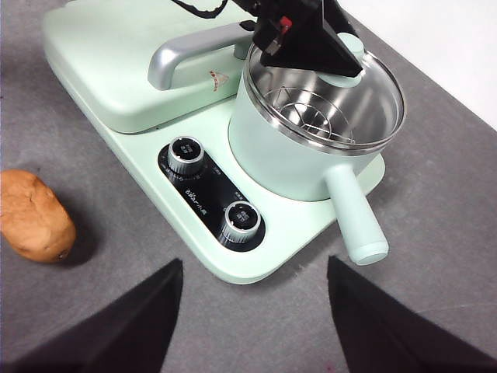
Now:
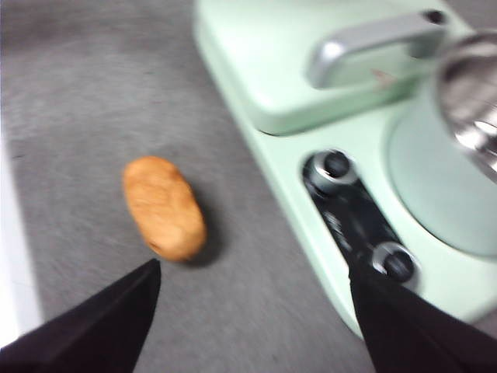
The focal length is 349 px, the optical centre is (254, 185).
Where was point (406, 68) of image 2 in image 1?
[234, 68]
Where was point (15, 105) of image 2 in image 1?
out of view
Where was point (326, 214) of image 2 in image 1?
[185, 191]
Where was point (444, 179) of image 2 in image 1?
[265, 144]
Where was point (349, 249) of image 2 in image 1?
[207, 214]
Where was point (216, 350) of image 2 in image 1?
hidden
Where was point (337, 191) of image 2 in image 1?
[193, 172]
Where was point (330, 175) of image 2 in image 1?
[182, 157]
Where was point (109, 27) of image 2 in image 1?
out of view
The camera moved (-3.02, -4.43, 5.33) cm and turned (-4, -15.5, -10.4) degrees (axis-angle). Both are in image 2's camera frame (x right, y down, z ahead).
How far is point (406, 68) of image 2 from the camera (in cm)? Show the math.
In image 1: (234, 68)
Lens distortion: small
Corrected for the turn = (234, 68) rotated by (4, 15.5, 10.4) degrees = (355, 43)
Parallax in x = 355 - 406 = -51 px
Pixels from centre = 355 - 254 = 101 px
Depth = (focal length * move right - pixels from centre * move ahead) / parallax = (349 * (-3.02) - 101 * 5.33) / (-51) = (-1053.98 - 538.33) / (-51) = -1592.31 / (-51) = 31.2 cm
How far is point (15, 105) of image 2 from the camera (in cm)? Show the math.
In image 1: out of view, so can't triangulate
Depth ~ 35.7 cm
